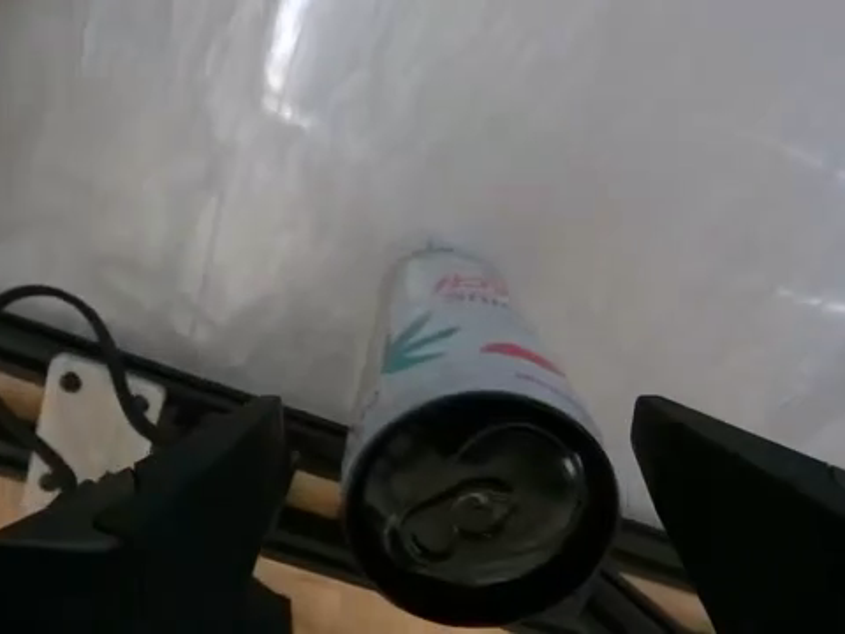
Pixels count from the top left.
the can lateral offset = right: 6 mm
